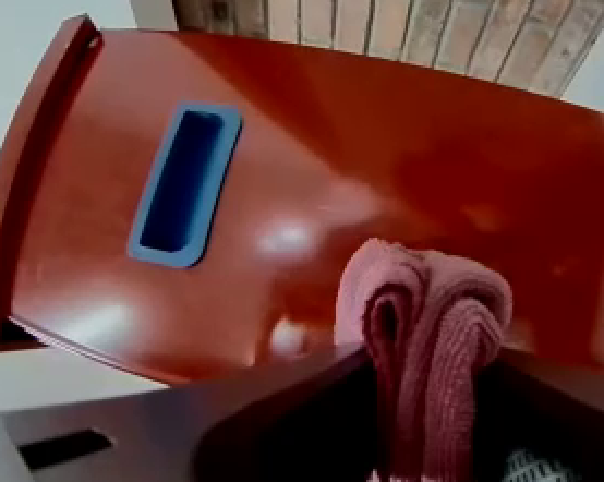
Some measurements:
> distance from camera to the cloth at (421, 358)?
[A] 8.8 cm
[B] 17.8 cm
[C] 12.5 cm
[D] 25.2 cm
A
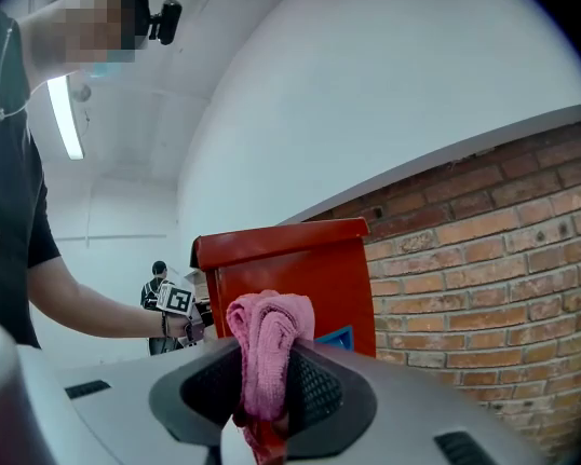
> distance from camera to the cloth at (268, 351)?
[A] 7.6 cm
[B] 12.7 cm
A
